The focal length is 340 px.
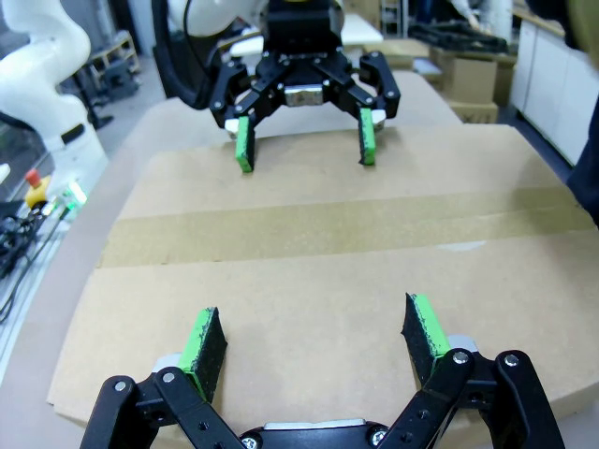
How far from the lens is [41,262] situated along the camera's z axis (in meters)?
0.533

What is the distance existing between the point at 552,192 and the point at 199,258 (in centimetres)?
24.4

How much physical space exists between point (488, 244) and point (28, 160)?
12.196 feet

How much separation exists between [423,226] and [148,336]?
0.526 feet

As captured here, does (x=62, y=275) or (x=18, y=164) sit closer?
(x=62, y=275)

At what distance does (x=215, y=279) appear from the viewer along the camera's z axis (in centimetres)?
17.6

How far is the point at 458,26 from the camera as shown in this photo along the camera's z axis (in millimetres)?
1759

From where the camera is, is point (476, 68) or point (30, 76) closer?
point (30, 76)

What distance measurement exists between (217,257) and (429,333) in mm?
121

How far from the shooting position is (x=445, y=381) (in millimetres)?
83

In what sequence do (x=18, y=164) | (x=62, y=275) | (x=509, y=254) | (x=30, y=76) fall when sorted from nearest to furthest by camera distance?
1. (x=509, y=254)
2. (x=62, y=275)
3. (x=30, y=76)
4. (x=18, y=164)

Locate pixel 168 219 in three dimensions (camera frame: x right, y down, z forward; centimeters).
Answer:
(-8.7, -0.8, 21.6)

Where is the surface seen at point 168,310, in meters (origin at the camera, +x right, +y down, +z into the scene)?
(-0.068, 0.040, 0.163)

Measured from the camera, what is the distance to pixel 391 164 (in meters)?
0.238

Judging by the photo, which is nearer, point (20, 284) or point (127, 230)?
point (127, 230)

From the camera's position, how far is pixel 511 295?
146 mm

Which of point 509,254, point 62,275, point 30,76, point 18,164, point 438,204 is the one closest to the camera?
point 509,254

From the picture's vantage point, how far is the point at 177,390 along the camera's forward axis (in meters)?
0.086

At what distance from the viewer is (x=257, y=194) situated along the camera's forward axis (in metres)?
0.225

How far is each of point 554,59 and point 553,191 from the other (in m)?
2.291

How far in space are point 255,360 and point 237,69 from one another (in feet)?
0.772

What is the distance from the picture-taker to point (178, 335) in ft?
0.498

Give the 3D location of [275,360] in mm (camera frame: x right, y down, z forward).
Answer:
(-11, 55, 139)
